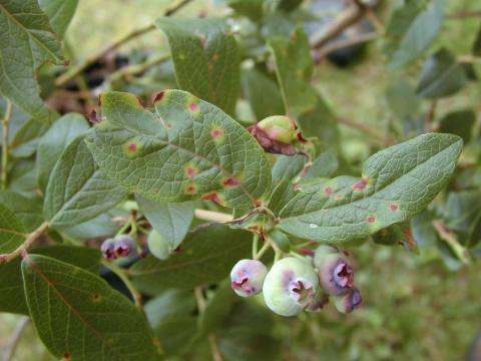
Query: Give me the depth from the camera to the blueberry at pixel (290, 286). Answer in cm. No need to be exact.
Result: 17 cm.
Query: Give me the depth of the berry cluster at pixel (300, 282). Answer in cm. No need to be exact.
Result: 17 cm.
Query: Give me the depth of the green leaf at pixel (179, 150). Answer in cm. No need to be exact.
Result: 18 cm.
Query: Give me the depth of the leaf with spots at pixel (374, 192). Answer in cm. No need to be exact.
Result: 18 cm.
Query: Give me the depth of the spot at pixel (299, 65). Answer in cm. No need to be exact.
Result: 25 cm.
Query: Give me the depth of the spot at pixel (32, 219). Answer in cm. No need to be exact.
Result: 23 cm.
